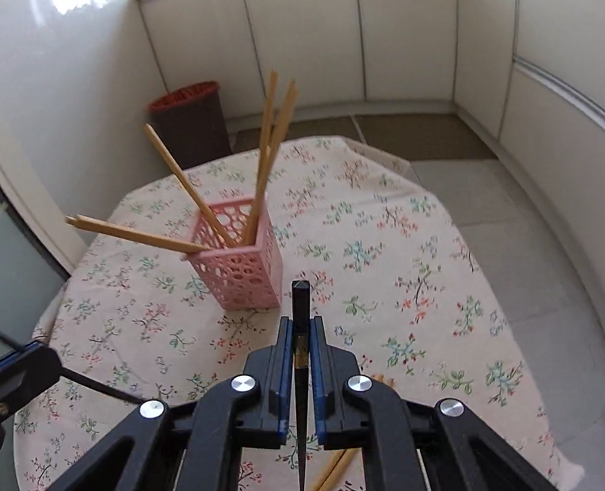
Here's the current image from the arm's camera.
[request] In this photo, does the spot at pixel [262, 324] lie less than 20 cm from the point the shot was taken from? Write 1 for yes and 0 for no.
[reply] 0
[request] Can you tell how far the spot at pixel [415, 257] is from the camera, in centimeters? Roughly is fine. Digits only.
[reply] 34
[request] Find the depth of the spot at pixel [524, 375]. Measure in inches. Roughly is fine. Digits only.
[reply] 8
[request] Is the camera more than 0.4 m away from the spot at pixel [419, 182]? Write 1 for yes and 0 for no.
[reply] 1
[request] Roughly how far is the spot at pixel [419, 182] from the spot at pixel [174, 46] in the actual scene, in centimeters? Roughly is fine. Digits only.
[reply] 104
